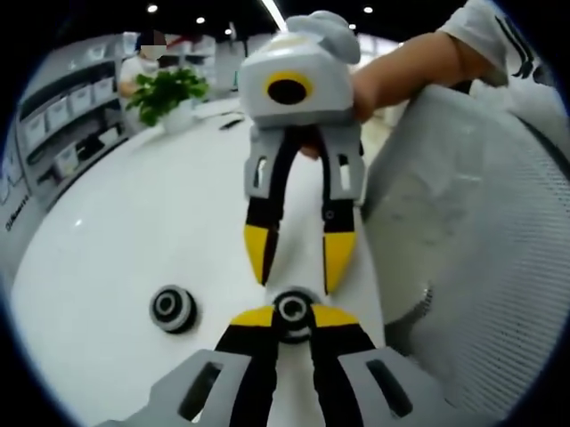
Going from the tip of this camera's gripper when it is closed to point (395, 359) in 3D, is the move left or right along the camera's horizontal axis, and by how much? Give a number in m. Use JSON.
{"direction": "right", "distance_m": 0.034}

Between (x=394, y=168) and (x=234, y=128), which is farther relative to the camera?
(x=234, y=128)

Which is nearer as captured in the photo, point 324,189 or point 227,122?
point 324,189

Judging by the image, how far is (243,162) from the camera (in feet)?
1.10

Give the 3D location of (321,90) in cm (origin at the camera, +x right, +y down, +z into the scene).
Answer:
(1.8, -7.5, 9.1)

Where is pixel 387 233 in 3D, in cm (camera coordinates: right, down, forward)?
(11.7, 1.7, 20.6)

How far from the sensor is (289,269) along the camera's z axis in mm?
167

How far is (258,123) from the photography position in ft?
0.43

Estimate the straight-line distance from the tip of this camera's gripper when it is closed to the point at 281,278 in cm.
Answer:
4.6

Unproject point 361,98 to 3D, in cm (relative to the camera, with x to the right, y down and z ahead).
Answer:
(6.5, -11.1, 13.9)

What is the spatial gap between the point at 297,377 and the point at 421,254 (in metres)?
0.16

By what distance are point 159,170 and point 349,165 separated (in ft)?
1.37

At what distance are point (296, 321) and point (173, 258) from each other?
0.481 feet

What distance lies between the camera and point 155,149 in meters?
0.49

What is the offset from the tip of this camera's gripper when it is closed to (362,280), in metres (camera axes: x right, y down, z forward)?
(0.061, -0.004, 0.039)

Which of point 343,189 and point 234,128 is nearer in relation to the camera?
point 343,189

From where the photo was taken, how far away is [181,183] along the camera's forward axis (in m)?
0.29

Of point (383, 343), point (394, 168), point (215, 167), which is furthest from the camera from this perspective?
point (215, 167)

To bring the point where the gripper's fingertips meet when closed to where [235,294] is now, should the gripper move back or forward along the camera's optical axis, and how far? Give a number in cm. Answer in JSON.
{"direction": "forward", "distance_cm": 3.3}

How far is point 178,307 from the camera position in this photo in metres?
0.12

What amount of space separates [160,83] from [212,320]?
2.496 feet

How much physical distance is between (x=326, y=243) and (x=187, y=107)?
2.582 feet

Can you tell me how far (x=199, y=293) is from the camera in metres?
0.15

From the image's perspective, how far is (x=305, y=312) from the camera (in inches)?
4.72

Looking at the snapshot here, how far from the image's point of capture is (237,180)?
0.939ft

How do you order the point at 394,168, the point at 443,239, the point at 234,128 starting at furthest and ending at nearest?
the point at 234,128 > the point at 394,168 > the point at 443,239

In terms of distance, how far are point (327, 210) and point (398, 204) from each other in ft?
0.43
